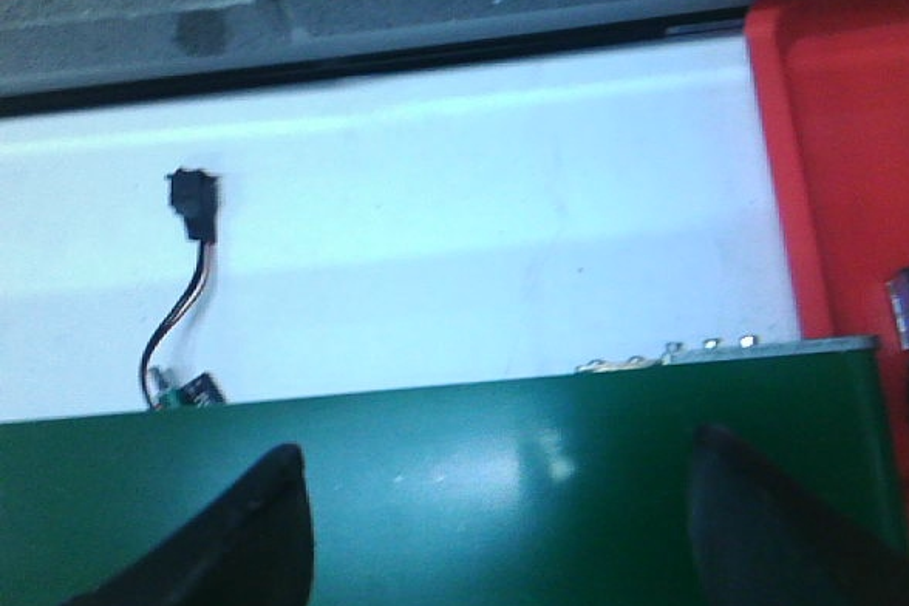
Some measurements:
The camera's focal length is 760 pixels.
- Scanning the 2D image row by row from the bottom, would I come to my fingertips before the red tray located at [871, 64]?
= yes
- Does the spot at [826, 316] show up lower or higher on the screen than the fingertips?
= higher
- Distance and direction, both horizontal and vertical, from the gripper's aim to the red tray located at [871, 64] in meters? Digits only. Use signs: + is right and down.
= [0.178, -0.041]
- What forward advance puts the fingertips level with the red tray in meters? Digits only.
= 0.287
